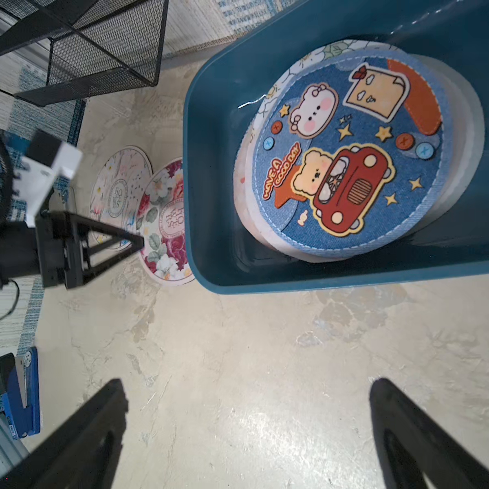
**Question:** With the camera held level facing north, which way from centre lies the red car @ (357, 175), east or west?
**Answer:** east

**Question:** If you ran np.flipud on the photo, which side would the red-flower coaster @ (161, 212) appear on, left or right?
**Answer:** left

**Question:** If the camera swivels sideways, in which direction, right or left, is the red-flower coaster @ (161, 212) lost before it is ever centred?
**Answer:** right

